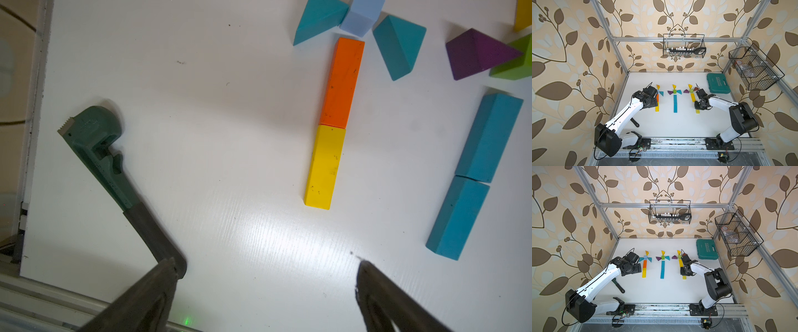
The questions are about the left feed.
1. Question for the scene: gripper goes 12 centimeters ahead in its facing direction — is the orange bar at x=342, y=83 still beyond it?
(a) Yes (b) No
(a)
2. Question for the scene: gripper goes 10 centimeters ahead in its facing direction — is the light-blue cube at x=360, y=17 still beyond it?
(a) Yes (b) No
(a)
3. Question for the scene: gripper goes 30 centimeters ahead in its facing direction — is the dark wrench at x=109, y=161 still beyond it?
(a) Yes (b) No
(b)
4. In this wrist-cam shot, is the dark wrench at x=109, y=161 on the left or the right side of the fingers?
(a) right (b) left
(b)
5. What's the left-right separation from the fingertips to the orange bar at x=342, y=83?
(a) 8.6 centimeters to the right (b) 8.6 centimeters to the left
(a)
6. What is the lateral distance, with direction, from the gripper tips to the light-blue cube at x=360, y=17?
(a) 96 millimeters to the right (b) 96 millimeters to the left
(a)
